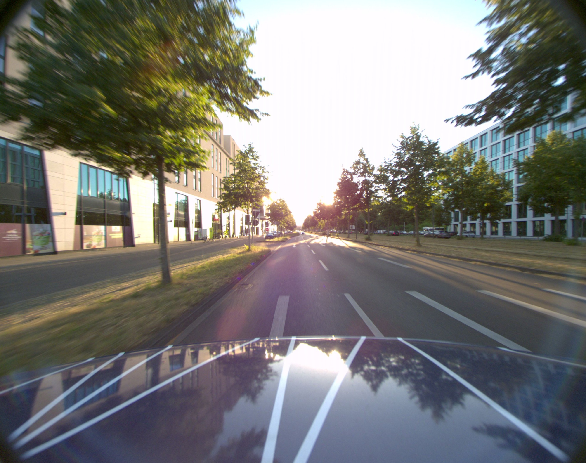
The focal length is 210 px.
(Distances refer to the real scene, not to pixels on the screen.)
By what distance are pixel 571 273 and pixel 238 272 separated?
10682 millimetres

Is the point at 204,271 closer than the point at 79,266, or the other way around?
the point at 204,271

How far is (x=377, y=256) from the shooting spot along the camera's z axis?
12065 mm

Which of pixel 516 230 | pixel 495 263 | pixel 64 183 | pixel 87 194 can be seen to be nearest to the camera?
pixel 495 263

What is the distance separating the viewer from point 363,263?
9937 mm

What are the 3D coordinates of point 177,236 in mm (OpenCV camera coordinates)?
(-16008, 407, 28324)

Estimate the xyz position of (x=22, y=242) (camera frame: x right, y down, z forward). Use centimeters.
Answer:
(-1629, 52, 1232)

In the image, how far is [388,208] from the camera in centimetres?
4258

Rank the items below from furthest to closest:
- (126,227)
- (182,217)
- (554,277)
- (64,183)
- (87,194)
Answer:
(182,217) > (126,227) > (87,194) > (64,183) > (554,277)

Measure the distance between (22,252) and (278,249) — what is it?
1618 centimetres

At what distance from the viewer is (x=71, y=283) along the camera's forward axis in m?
7.39

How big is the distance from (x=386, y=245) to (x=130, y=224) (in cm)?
2422

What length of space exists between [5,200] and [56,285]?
32.5 feet

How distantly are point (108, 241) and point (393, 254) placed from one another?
22964mm

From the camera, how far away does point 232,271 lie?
25.4 feet

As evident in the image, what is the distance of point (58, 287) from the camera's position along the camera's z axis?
274 inches

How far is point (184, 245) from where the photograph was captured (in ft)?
78.6

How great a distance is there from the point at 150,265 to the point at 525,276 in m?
15.5

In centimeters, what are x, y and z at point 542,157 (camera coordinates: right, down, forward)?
(1834, -561, 1519)

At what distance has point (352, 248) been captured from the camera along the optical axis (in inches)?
709

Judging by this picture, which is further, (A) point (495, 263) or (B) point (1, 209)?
(B) point (1, 209)

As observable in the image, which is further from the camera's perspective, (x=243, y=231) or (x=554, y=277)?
(x=243, y=231)

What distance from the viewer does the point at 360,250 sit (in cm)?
1585
